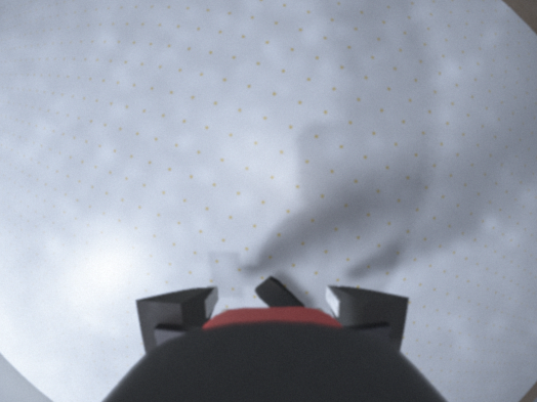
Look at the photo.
* **TCP delta to the spot at pixel (108, 356) (centimetres; count left and up and forward as positive):** (18.8, -10.8, 4.9)
* **jaw tips to the plug forward along the gripper's pointing direction (centimetres):** 0.8
* **pre-approach TCP alignment for the spot at pixel (199, 235) (centimetres; use signs: + is left and up):** (5.1, 3.8)
* **hand-cam up/down offset from the gripper's centerline to the spot at pixel (163, 251) (centimetres; positive means up):** 2.5
* **the spot at pixel (163, 251) z distance from camera (centimetres):** 17.3
